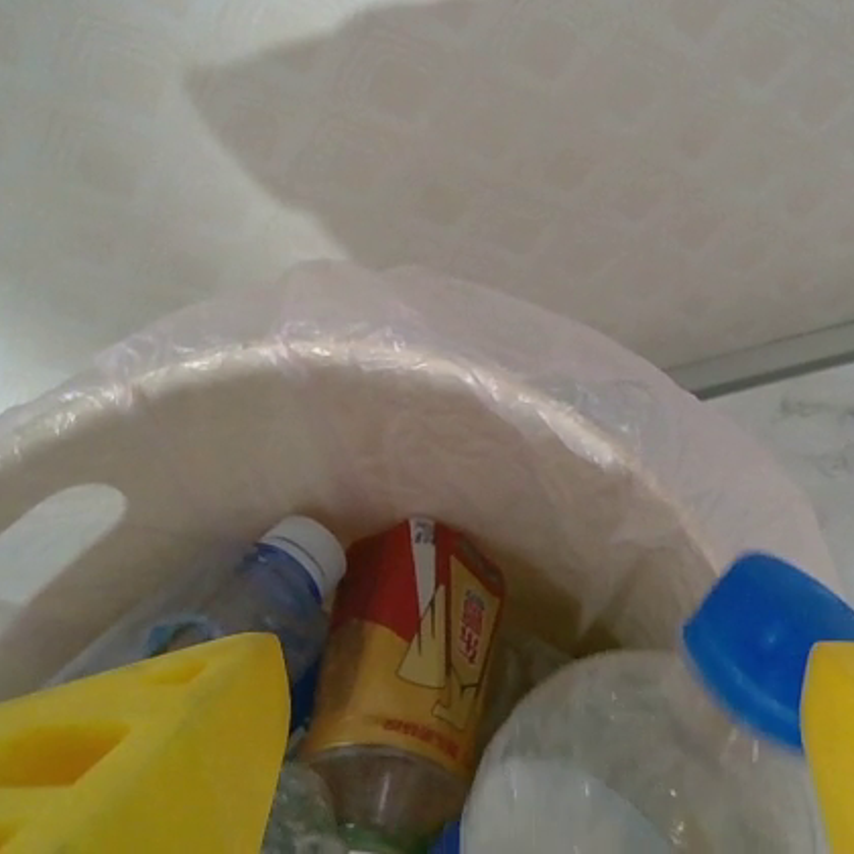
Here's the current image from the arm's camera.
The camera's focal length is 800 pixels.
The span of the orange label from edge to edge is 5.5 centimeters.
The segment joining the orange label at [415, 611] and the bin at [358, 397] has a length of 8.6 centimeters.
Judging from the image, the orange label is about 8.2 centimeters long.
When the bin and the orange label are compared by camera distance, the farther is the orange label.
